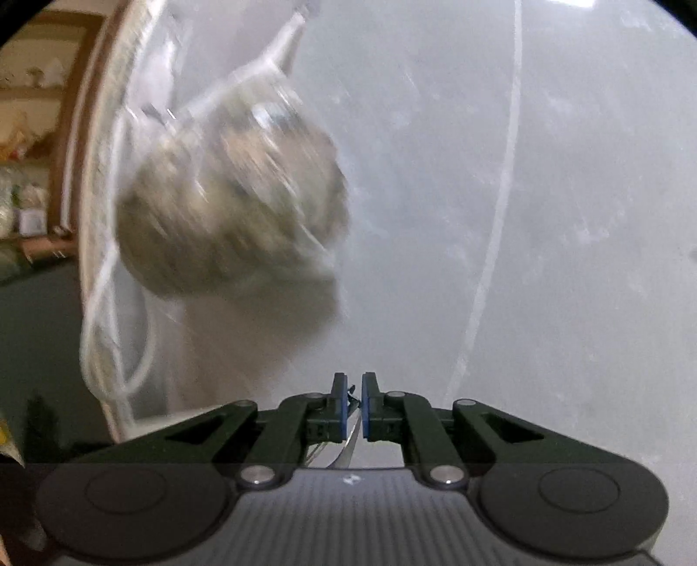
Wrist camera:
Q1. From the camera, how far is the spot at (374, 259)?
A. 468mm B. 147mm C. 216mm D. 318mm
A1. D

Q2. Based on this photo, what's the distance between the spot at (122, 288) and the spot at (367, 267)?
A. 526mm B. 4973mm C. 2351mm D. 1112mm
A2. A

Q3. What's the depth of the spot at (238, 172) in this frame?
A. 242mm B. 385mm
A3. A

